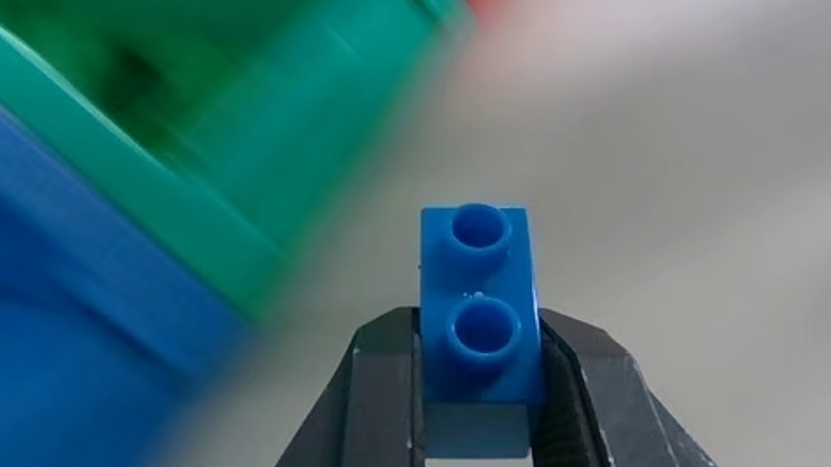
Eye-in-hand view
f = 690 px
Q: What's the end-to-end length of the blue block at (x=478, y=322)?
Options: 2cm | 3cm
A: 3cm
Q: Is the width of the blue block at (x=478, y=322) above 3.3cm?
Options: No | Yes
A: No
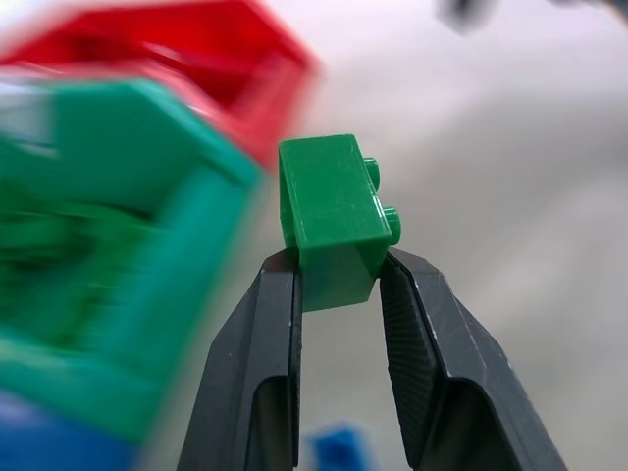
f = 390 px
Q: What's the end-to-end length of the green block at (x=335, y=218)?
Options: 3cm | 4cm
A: 4cm
